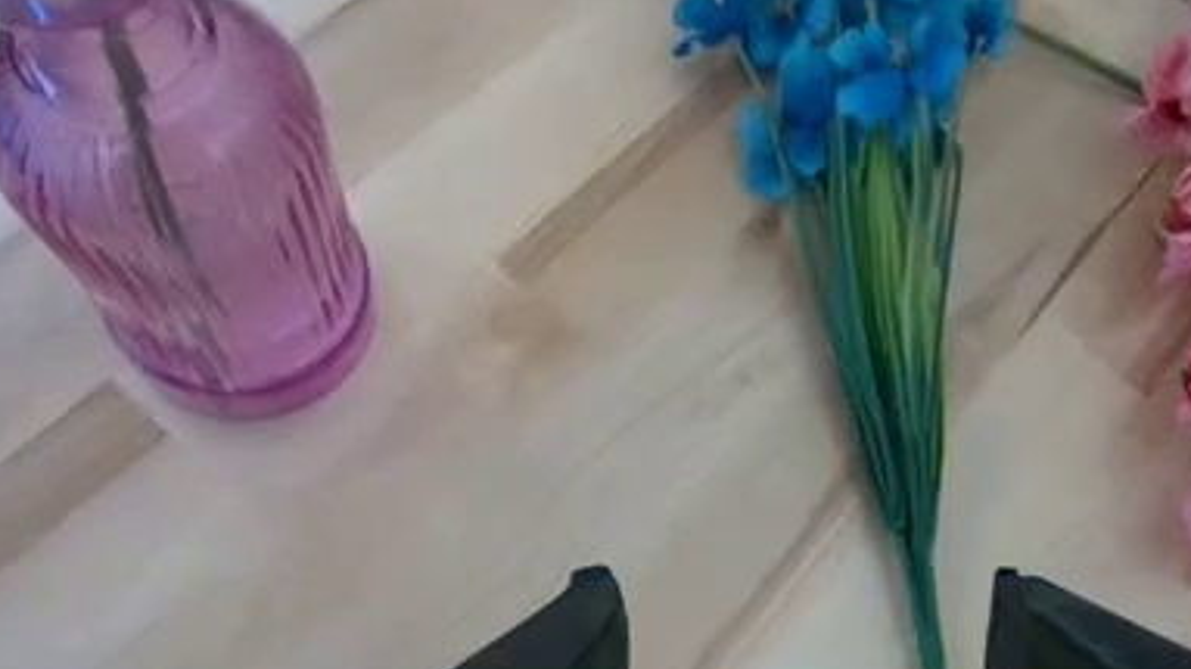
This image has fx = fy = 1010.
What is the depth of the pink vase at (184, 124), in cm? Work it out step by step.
True size ≈ 6.0 cm
Edge pixels: (37, 238), (288, 44)
Apparent size = √((288 − 37)² + (238 − 44)²) = 317 px
Distance = focal length × true size / apparent size = 1010 × 6.0 / 317 = 19.1 cm
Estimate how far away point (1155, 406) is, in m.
0.320
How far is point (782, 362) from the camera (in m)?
0.300
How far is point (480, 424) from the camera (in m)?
0.275
